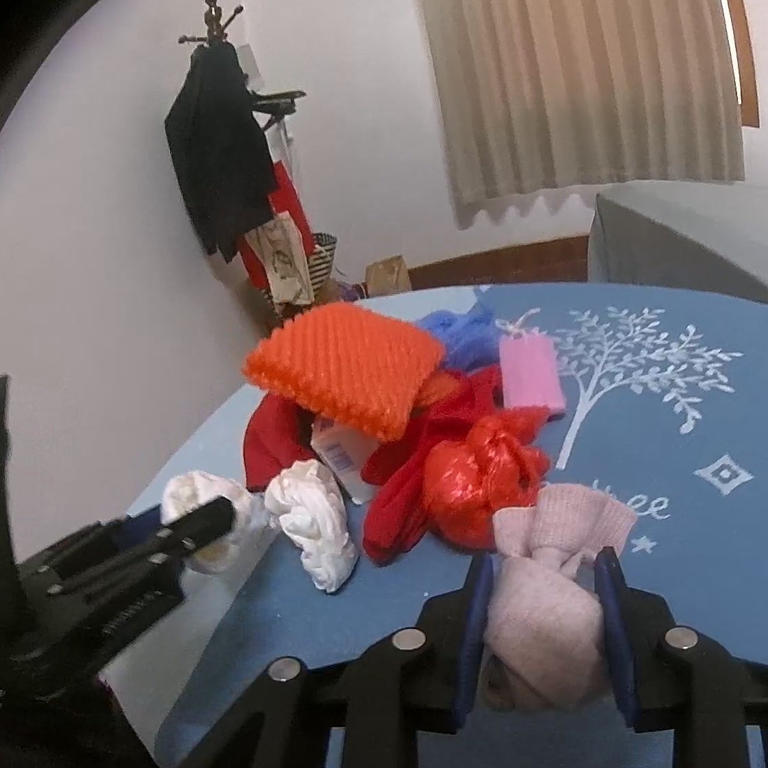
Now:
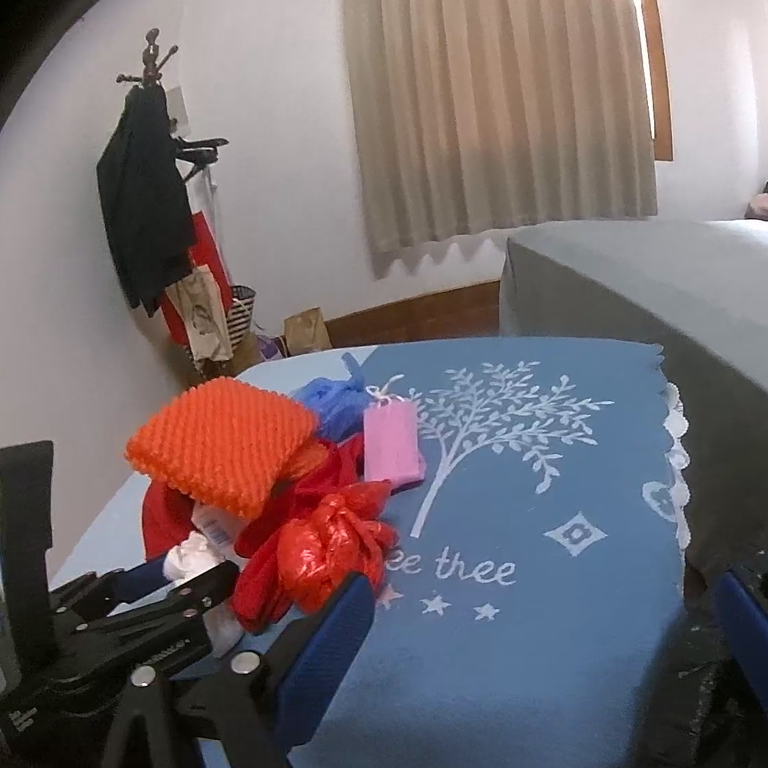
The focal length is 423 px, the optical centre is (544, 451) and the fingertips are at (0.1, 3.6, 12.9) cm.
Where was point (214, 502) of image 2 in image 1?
[350, 420]
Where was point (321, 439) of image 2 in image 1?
[446, 369]
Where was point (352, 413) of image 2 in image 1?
[481, 345]
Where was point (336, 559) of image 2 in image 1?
[497, 482]
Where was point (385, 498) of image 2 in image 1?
[540, 425]
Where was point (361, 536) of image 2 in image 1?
[522, 461]
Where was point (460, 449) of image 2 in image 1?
[598, 386]
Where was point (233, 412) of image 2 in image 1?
[363, 332]
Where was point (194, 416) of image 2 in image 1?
[322, 333]
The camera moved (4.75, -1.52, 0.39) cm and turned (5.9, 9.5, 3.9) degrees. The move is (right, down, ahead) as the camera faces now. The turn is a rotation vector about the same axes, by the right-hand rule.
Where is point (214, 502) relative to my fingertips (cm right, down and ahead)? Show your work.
Match in image 1: (350, 420)
Lens distortion: too large to triangulate
Depth ≈ 17.1 cm
Right of the camera ≈ -17.4 cm
Down from the camera ≈ 2.7 cm
Offset = (right, down, depth) - fingertips = (-17.4, 2.7, 17.1) - (0.1, 3.6, 12.9) = (-17.5, -0.9, 4.2) cm
Between the fingers? no
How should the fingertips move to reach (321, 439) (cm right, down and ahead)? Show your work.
Match in image 1: (446, 369)
Lens distortion: too large to triangulate
Depth ≈ 30.3 cm
Right of the camera ≈ -17.8 cm
Down from the camera ≈ -1.0 cm
Offset = (right, down, depth) - fingertips = (-17.8, -1.0, 30.3) - (0.1, 3.6, 12.9) = (-17.9, -4.6, 17.4) cm
Between the fingers? no
